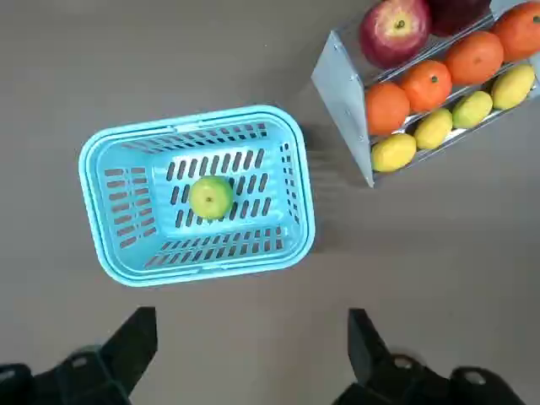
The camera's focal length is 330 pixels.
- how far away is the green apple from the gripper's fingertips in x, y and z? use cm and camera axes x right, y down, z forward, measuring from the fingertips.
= (-9.7, -6.6, 42.1)
